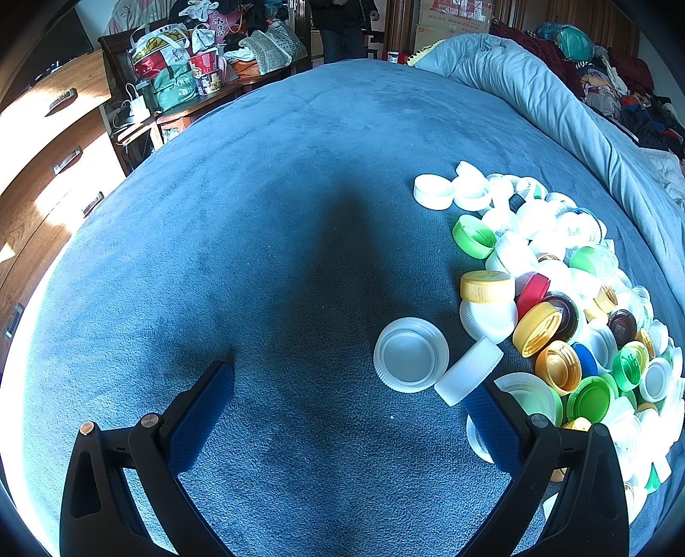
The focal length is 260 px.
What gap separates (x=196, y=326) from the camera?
0.376 ft

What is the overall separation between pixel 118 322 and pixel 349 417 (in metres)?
0.136

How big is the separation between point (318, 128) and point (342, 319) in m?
0.235

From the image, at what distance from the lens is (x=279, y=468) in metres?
0.083

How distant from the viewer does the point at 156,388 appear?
94 mm

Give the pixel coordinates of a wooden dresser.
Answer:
[47, 142]

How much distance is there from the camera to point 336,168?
20.0 cm

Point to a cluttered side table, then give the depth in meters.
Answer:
(187,109), 0.663 meters

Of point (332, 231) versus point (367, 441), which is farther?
point (332, 231)

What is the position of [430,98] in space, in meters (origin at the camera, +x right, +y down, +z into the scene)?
(0.175, -0.378, 0.398)

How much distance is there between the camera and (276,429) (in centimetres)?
9.2

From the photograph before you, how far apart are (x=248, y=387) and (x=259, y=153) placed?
0.677 feet

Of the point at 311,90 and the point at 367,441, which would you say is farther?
the point at 311,90

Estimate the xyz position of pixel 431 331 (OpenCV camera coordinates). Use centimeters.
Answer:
(4.1, 1.9, 11.5)

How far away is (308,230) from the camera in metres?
0.155

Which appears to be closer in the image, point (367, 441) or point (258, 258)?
point (367, 441)

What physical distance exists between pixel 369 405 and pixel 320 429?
0.022m

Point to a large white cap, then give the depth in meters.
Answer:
(411, 360), 0.111 meters

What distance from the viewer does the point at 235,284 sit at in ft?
0.426

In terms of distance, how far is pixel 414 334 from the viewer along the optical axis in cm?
11.6
